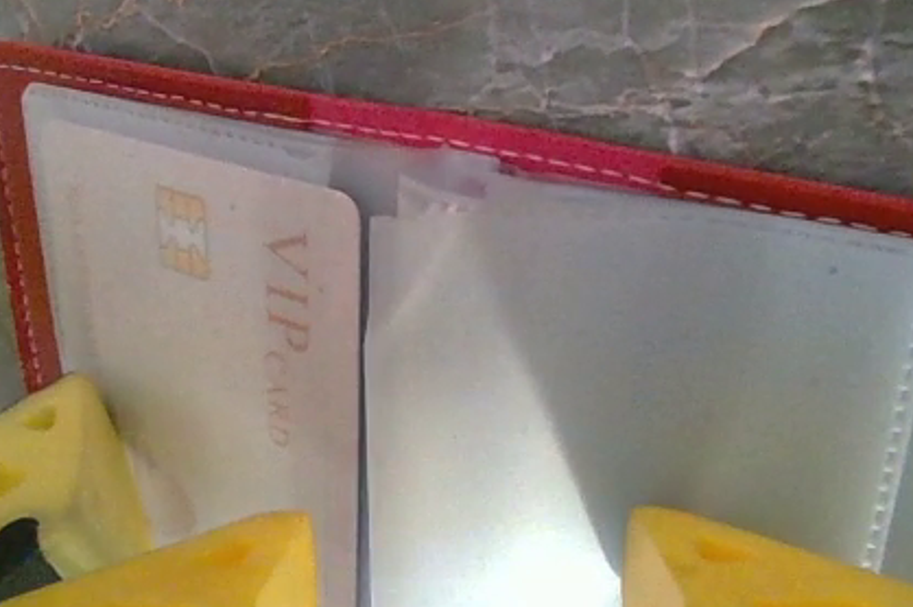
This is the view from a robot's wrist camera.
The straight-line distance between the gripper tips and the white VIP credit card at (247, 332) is 42 mm.
